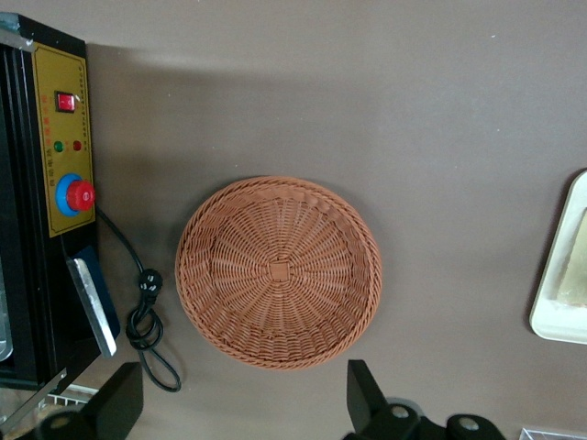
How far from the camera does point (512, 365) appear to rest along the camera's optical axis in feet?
1.862

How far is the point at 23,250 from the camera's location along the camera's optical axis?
41.9 cm

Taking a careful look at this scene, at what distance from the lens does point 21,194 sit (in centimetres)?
40.8

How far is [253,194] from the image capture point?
0.494 meters

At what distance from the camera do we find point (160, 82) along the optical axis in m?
0.502

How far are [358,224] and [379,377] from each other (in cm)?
28.4

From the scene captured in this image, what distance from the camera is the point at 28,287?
0.432 m

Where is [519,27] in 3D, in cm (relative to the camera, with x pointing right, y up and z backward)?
(28.8, 25.3, -45.6)

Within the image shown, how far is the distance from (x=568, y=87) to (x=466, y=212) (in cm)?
20.4

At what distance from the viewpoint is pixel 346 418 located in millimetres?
612

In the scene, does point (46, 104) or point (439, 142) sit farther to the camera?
point (439, 142)

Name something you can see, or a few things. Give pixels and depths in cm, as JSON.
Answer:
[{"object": "basket", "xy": [278, 272], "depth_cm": 54.1}, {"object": "tray", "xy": [554, 317], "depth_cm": 54.0}]

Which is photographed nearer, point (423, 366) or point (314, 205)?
point (314, 205)

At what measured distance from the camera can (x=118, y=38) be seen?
49.2cm

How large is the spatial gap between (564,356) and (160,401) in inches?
26.68

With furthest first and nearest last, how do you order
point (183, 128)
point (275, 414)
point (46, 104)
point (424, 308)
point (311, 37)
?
point (275, 414)
point (424, 308)
point (183, 128)
point (311, 37)
point (46, 104)

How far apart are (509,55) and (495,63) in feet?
0.062

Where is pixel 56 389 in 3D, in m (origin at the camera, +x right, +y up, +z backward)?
(-0.332, -0.228, -0.490)
